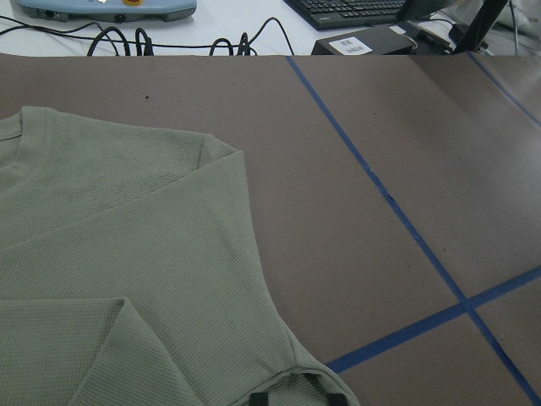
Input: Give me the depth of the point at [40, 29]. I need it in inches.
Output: Close to 24.3 inches.
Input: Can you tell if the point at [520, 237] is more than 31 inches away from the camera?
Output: Nope
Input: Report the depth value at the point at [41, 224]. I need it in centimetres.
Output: Estimated at 30.1 centimetres.
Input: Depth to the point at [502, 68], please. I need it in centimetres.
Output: Roughly 75.9 centimetres.
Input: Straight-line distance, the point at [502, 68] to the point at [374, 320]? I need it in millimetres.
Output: approx 672 millimetres
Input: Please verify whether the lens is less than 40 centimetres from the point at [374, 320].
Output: Yep
